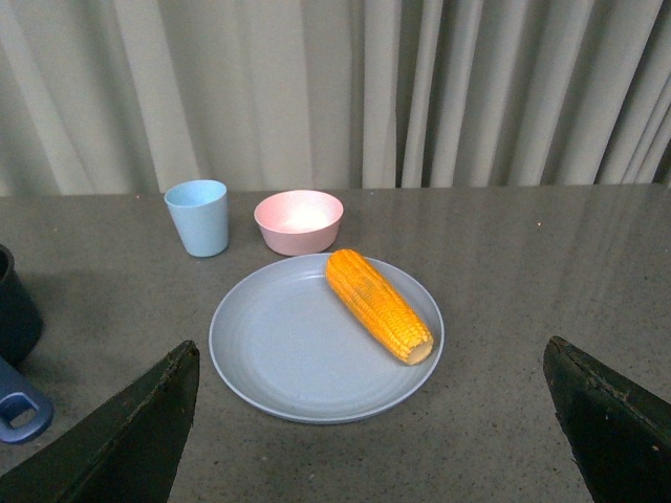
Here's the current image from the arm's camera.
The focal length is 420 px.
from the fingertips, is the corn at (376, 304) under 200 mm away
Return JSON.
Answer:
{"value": false}
